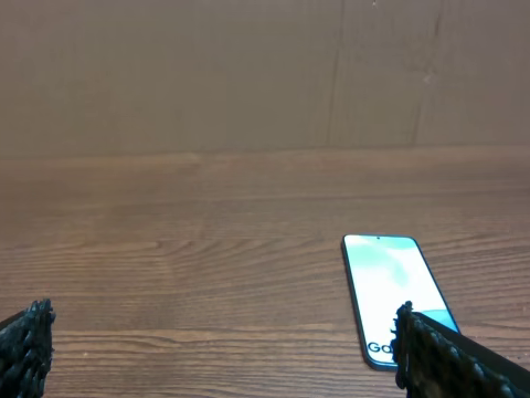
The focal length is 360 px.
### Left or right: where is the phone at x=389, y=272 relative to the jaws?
right

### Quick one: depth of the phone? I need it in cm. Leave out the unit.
33.9

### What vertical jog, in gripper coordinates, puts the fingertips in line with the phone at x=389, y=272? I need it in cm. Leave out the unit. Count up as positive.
-13.9

